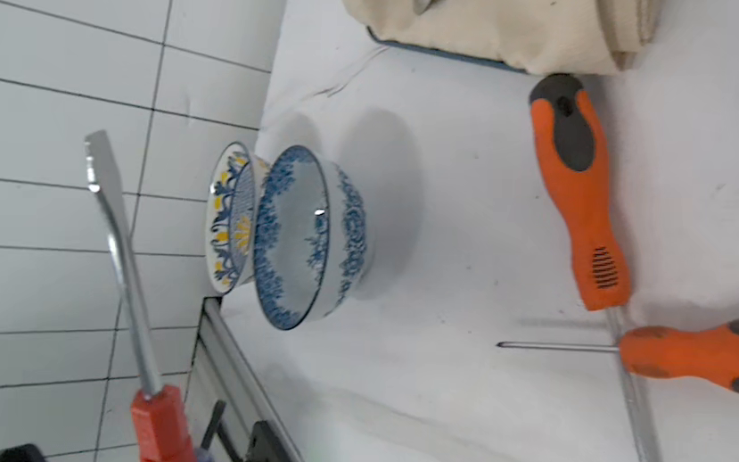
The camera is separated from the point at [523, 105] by 32.0 cm.
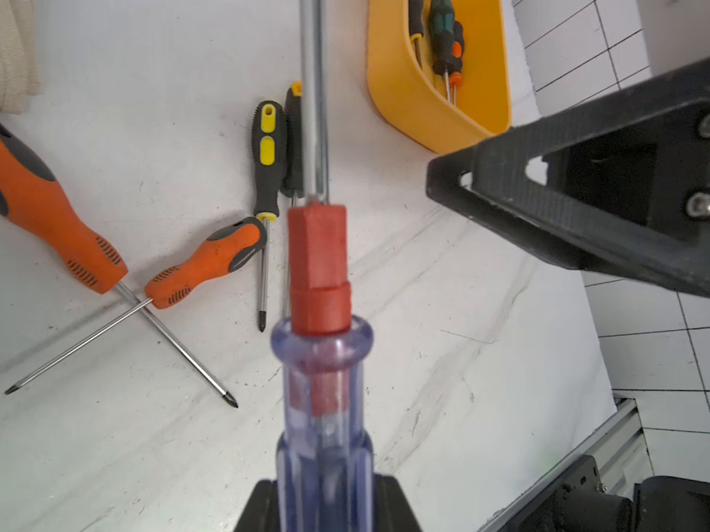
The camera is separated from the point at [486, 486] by 39.4 cm.
